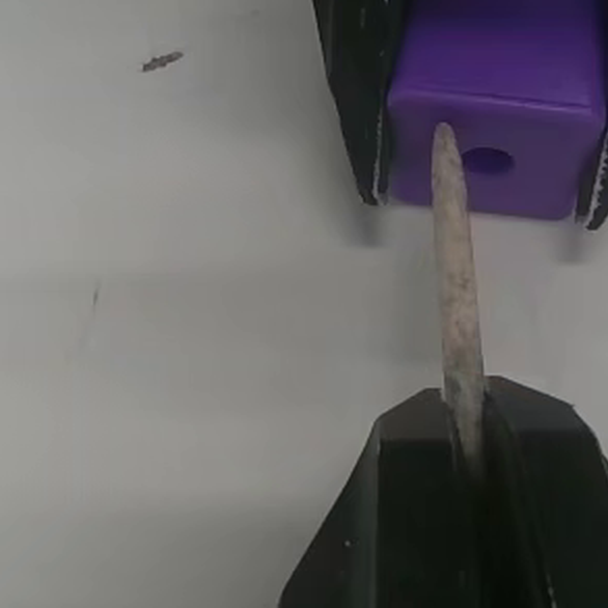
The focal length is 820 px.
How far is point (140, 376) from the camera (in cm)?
12.3
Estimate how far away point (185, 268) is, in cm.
12.9
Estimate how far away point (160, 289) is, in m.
0.128
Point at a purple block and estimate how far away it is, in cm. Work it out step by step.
Position in the image: (501, 59)
Endpoints: (397, 69), (602, 88)
Size in pixels = sqrt((602 - 397)^2 + (88 - 69)^2) = 206 px
Physical size ≈ 2.7 cm
Distance from the camera = focal length * physical size / size in pixels = 820 * 2.7 / 206 = 10.7 cm
